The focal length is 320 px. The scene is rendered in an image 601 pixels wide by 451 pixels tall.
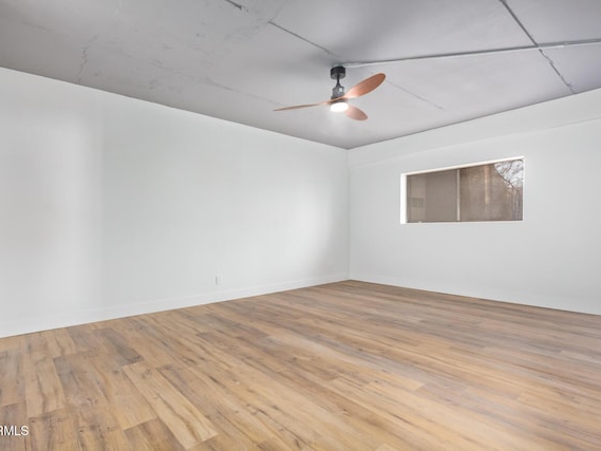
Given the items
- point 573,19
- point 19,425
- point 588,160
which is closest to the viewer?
point 19,425

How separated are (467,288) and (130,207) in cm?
485

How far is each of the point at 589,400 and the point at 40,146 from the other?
4915 millimetres

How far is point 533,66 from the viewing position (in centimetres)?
321

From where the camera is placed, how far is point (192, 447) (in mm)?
1508

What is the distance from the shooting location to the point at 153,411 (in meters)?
1.80

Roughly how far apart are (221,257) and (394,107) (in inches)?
122

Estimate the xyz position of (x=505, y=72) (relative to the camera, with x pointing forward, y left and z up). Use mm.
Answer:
(3331, -2071, 1553)

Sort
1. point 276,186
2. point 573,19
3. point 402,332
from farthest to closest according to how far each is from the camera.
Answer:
point 276,186 → point 402,332 → point 573,19

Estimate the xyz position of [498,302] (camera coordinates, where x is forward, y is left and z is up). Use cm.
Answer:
(455, -273, -107)

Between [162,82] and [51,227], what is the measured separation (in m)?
1.91

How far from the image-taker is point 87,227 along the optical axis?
138 inches

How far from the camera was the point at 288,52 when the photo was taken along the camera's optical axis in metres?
2.85

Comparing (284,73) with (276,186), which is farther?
(276,186)

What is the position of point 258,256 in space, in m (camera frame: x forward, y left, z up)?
(5.05, 0.67, -0.48)

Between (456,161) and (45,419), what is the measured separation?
5483mm

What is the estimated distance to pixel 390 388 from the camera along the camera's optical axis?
2.09 metres

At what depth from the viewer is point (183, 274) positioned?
4230mm

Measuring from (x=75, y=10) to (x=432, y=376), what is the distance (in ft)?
11.8

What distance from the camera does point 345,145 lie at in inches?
246

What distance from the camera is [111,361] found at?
247cm

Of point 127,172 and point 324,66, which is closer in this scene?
point 324,66

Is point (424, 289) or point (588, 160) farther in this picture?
point (424, 289)
